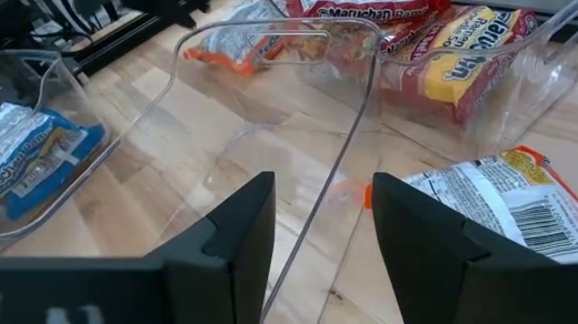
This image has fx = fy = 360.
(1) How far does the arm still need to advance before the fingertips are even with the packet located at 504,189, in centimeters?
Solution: 8.3 cm
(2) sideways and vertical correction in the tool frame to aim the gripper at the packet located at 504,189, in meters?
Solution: 0.116 m to the right; 0.051 m down
